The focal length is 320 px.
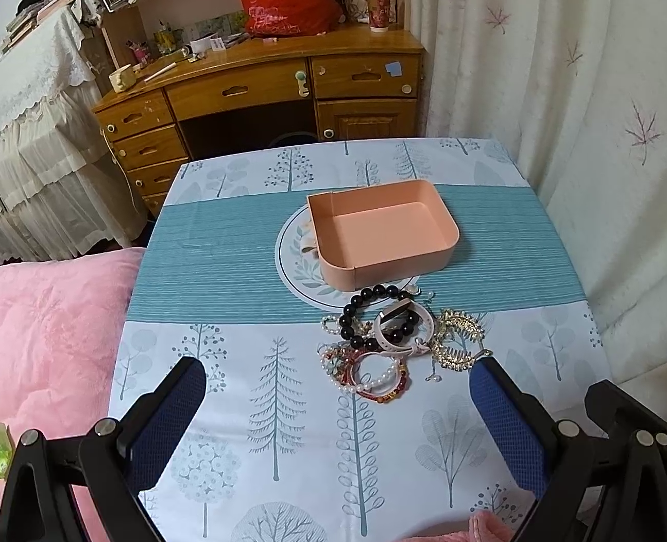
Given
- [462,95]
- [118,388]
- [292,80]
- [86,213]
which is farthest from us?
[86,213]

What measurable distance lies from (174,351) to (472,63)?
28.93 inches

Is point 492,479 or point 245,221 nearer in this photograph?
point 492,479

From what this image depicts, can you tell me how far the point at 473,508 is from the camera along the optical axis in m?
0.231

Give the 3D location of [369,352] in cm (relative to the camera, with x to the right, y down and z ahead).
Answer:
(3.9, 8.8, 33.7)

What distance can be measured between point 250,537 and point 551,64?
0.728 m

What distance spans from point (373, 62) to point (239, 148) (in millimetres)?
812

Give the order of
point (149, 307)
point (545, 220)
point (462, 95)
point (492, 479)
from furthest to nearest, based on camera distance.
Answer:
point (462, 95), point (545, 220), point (149, 307), point (492, 479)

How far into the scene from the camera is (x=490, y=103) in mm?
556

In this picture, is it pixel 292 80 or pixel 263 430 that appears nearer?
pixel 263 430

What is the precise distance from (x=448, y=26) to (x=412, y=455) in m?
0.862

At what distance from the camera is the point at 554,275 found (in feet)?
1.215

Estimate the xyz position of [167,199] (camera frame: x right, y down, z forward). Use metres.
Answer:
(-0.308, -0.132, 0.521)

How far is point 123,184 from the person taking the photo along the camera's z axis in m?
1.150

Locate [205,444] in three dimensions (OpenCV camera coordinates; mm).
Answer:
(-141, 191, 291)

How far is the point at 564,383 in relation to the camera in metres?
0.288

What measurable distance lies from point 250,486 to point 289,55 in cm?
99.0

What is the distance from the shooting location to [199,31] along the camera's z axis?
3.411 ft

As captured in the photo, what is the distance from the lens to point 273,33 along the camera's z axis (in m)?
0.849

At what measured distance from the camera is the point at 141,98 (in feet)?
2.695

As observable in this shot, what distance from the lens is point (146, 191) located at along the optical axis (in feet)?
3.847

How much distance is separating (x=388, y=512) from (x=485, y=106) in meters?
0.734

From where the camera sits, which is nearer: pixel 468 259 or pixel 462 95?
pixel 468 259
